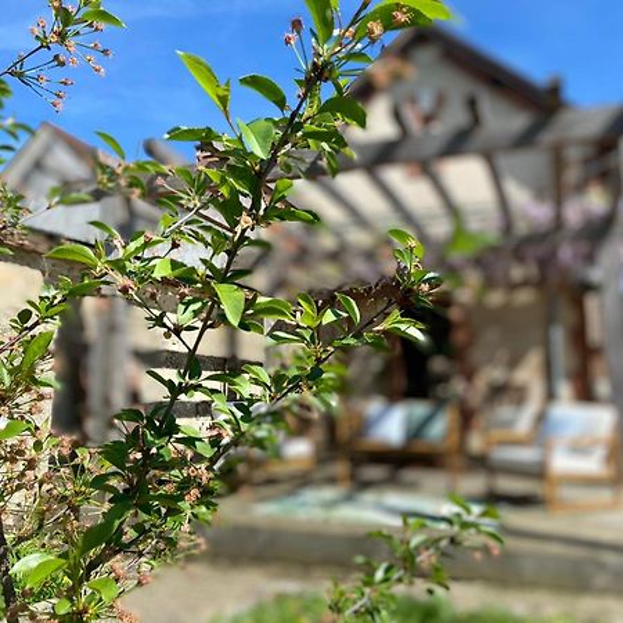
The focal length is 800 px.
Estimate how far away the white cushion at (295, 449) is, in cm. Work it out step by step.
Edge pixels: (280, 449), (315, 446)
True span ≈ 35.9 cm
Apparent span = √((315 - 280)² + (449 - 446)²) = 35 px
Distance = focal length · true span / apparent span = 800 · 35.9 / 35 = 820.6 cm
